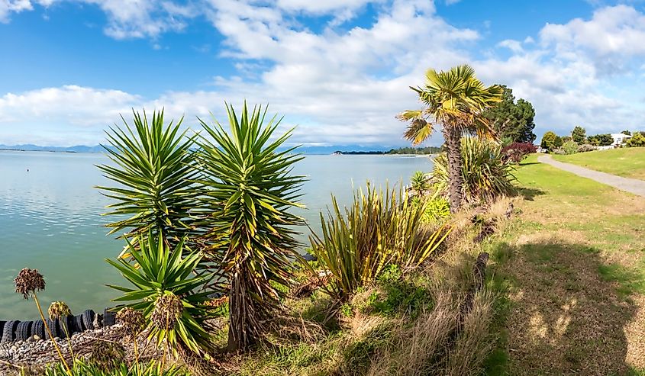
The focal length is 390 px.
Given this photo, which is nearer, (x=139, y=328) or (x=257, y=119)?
(x=139, y=328)

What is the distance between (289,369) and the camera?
452 centimetres

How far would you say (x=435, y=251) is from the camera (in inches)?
308

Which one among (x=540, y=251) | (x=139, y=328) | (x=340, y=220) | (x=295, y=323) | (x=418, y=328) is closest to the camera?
(x=139, y=328)

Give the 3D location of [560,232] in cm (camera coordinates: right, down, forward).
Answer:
(556, 105, 908)

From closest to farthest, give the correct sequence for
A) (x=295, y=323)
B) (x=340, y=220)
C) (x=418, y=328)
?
(x=418, y=328), (x=295, y=323), (x=340, y=220)

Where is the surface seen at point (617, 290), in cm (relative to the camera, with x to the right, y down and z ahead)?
(447, 155, 588)

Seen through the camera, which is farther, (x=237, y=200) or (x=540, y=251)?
(x=540, y=251)

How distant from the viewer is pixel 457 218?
1070cm

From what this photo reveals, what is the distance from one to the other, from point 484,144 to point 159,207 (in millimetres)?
13265

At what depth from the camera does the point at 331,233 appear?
636cm

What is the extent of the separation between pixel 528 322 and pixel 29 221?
1787cm

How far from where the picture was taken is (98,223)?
1525 centimetres

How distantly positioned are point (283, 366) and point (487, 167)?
11390 mm

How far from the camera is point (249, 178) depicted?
15.2 feet

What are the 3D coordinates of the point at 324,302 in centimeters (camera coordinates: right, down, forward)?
(4, 194, 658)

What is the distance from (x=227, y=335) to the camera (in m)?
5.98

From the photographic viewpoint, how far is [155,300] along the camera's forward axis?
3926 millimetres

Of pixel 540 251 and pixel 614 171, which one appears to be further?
pixel 614 171

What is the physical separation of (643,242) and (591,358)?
5.52 meters

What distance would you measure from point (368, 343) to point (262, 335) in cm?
135

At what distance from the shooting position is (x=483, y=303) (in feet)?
16.4

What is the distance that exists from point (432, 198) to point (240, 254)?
8.05m
